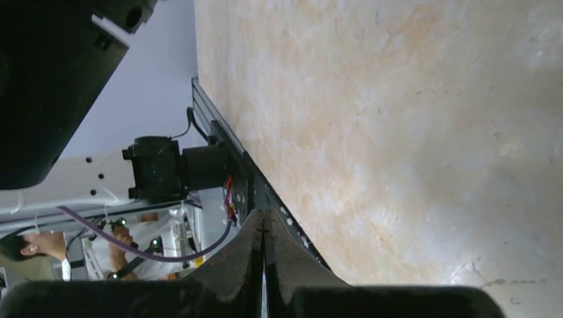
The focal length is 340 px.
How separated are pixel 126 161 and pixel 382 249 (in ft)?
1.05

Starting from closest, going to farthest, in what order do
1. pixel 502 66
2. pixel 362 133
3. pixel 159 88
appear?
pixel 502 66 → pixel 362 133 → pixel 159 88

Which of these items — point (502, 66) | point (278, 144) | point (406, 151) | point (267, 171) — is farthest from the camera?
point (267, 171)

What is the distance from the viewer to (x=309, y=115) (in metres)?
0.26

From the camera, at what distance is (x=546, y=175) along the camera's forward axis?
11.0cm

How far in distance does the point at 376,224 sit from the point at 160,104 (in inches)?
24.91

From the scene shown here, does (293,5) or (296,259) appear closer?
(296,259)

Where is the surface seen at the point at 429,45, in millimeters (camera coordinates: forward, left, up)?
(147, -64, 49)

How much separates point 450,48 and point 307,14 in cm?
12.7

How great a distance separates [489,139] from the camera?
0.417 ft

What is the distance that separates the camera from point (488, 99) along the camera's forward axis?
12.6 centimetres

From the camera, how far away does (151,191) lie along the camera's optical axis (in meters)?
0.41

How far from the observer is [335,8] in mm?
208

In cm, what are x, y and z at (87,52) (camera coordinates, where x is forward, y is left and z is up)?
(8.2, 4.8, 2.6)

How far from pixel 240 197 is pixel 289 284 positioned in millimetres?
360

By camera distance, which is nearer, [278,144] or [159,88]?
[278,144]

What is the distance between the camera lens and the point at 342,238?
0.24 m

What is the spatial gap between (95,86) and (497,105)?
0.13 metres

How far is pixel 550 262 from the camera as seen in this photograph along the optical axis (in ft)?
0.37

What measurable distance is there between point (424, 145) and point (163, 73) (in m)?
0.64

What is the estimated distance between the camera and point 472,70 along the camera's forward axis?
130 mm

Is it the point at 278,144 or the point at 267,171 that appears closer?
the point at 278,144

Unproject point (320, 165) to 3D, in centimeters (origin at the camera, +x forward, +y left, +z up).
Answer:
(25.1, -2.9, -0.5)
